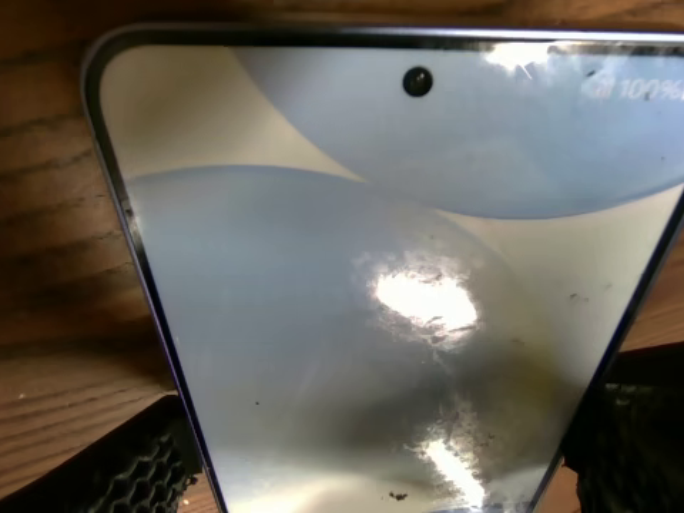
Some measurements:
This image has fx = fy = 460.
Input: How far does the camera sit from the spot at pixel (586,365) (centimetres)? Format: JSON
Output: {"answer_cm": 8.0}
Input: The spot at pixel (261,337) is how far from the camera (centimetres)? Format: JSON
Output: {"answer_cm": 7.7}
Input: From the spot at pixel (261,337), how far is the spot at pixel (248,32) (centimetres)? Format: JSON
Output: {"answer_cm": 4.6}
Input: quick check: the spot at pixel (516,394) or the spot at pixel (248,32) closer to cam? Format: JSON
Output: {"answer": "spot at pixel (248,32)"}
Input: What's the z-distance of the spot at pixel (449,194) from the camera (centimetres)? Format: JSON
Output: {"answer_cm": 6.2}
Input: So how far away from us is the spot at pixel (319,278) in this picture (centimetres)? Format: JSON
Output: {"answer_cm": 7.0}
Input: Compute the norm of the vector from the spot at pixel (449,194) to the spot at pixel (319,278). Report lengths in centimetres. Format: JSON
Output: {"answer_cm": 2.3}
